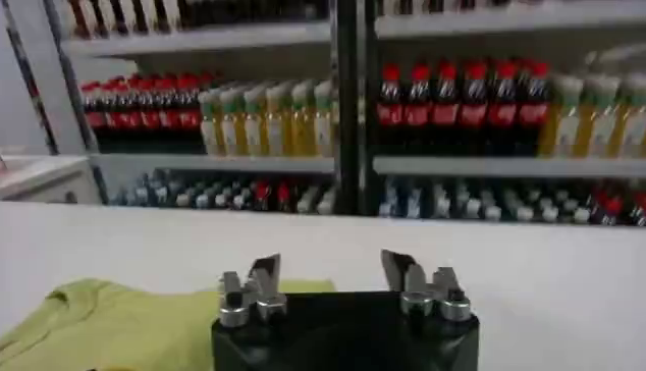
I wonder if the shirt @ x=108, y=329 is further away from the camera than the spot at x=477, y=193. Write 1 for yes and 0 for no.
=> 0
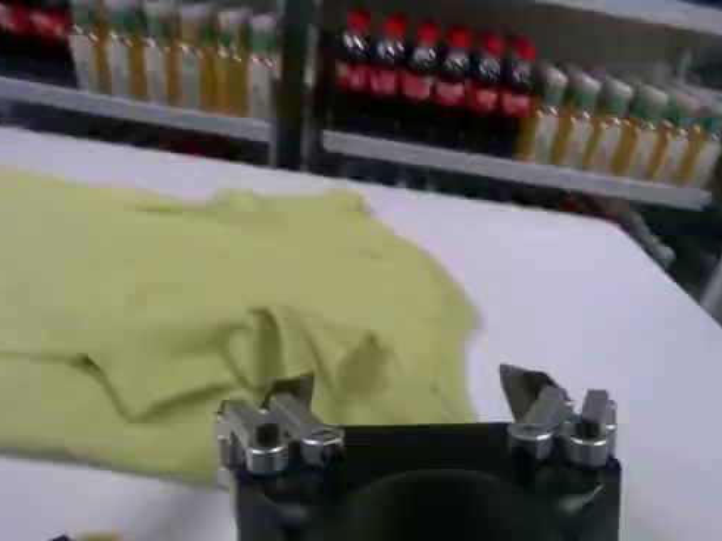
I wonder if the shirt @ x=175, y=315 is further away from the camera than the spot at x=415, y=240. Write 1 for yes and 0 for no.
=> 0
